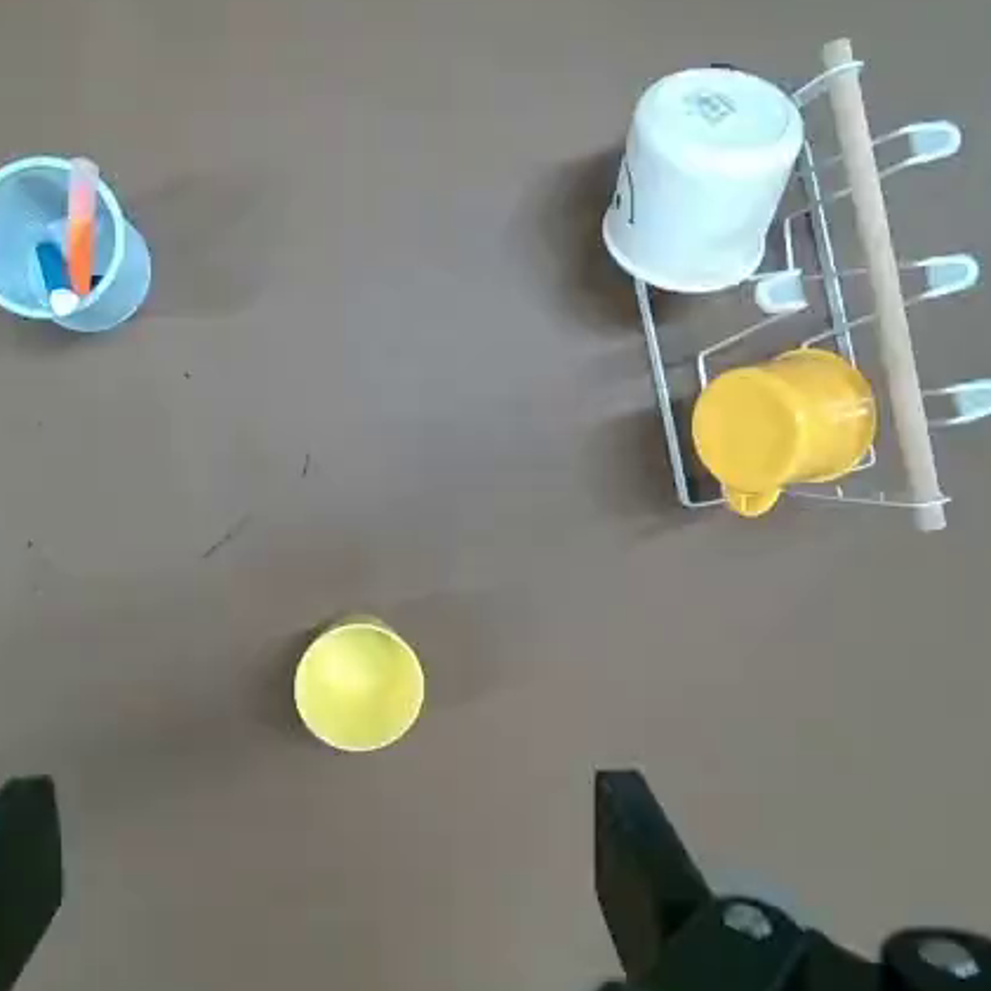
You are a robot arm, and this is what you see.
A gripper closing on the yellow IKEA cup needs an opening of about 84 millimetres.
